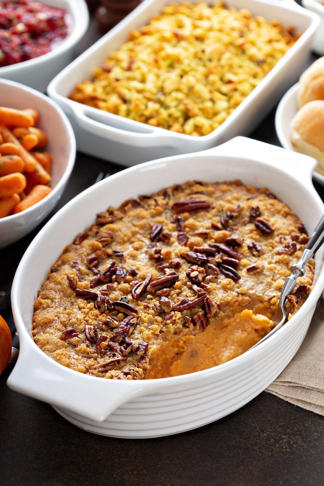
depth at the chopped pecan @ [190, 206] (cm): 62
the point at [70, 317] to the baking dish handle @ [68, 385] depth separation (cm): 7
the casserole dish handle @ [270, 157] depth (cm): 63
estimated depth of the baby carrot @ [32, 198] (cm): 63
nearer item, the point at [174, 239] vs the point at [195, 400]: point at [195, 400]
